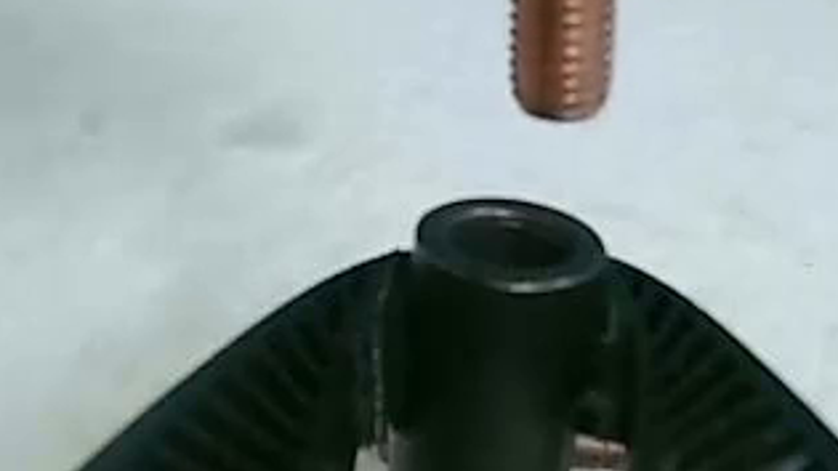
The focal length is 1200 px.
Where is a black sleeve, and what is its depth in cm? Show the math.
Location: (493, 392)
Edge pixels: (388, 369), (575, 422)
Apparent size = sqrt((575 - 388)^2 + (422 - 369)^2) = 194 px
Real size: about 2.0 cm
Depth = focal length * real size / apparent size = 1200 * 2.0 / 194 = 12.4 cm
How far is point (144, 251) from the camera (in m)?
0.259
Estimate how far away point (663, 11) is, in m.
0.364
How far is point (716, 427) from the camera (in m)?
0.105
